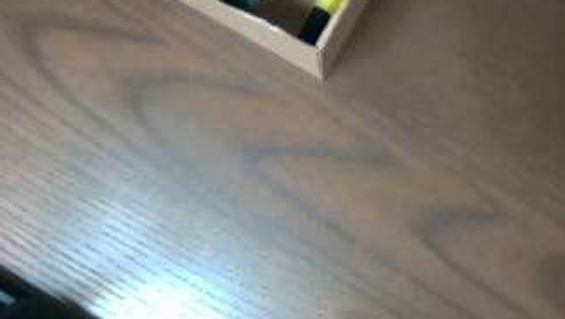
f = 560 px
- the surface at (371, 70) z distance from camera: 16.1 inches
- the surface at (220, 234) observed depth: 16.3 inches
- the surface at (363, 193) camera distance: 16.0 inches
- the surface at (49, 167) z distance from camera: 16.8 inches
